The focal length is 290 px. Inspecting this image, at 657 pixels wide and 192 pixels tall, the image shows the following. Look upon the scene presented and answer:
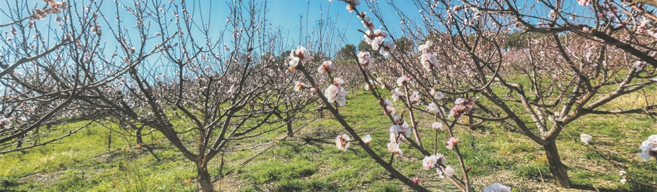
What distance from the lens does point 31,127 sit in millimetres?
2596

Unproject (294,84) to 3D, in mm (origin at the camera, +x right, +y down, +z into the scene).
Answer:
(-517, -170, 4344)

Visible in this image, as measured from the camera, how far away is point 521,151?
5.97 meters

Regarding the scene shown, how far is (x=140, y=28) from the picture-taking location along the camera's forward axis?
367cm

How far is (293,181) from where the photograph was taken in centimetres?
520

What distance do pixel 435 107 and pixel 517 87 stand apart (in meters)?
2.41

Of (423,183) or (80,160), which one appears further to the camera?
(80,160)

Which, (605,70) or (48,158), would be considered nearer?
(605,70)

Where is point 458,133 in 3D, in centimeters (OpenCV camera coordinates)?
(351, 102, 780)

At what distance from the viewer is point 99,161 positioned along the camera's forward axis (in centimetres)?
813

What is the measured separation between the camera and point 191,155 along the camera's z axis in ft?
13.0

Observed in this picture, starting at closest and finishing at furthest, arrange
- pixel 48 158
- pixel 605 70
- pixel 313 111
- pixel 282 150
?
pixel 605 70
pixel 313 111
pixel 282 150
pixel 48 158

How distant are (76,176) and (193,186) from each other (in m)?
3.50

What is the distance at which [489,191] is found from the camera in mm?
1367

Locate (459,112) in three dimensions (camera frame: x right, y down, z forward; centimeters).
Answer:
(87, 11, 192)

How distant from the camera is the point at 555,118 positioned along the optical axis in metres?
2.98

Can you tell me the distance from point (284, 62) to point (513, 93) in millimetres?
9594

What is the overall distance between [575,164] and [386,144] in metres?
3.65

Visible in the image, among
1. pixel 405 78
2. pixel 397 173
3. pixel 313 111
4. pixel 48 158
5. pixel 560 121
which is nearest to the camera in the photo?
pixel 397 173

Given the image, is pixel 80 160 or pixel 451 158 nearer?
pixel 451 158

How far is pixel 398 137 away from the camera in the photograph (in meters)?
1.60

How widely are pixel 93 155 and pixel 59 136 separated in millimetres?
4060

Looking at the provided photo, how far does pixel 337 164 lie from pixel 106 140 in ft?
28.7
